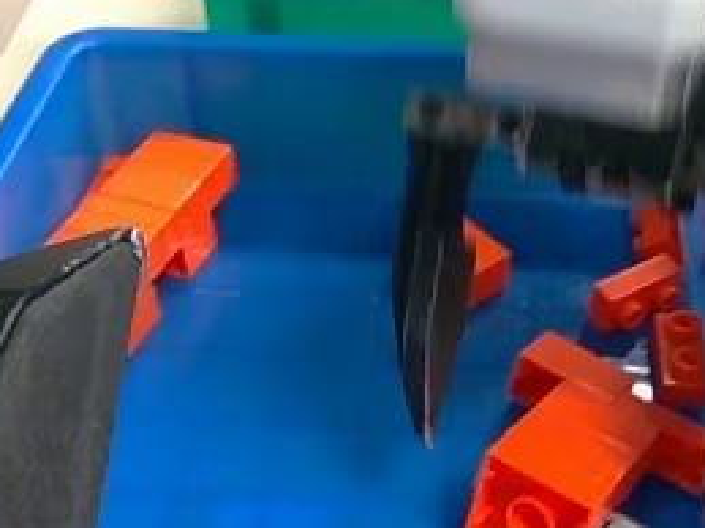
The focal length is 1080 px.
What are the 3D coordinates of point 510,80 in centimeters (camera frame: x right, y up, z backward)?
(2.8, 3.3, -19.2)

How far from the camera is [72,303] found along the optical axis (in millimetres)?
86

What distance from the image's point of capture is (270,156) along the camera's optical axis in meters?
0.369

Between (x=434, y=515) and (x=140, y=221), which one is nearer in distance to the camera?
(x=434, y=515)

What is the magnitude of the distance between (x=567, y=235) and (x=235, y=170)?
0.114 metres

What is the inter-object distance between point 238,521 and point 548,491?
81 mm

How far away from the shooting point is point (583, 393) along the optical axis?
0.281 metres

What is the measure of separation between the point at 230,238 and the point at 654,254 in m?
0.136

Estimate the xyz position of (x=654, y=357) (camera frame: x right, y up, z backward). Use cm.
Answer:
(8.6, -2.7, -30.7)

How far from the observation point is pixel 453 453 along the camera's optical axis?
29.3 centimetres

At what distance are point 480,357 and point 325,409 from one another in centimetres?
4.9

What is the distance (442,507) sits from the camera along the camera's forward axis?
28.1 cm

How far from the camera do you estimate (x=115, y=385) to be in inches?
3.73

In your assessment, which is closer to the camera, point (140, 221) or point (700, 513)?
point (700, 513)

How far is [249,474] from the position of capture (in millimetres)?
290

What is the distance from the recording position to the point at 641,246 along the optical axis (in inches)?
13.33

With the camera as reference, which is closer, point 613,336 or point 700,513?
point 700,513

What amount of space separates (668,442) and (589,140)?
9.6cm

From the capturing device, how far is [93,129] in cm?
36.3

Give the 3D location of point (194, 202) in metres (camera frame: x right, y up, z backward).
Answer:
(-0.048, 0.019, -0.332)

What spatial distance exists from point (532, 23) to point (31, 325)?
0.118m
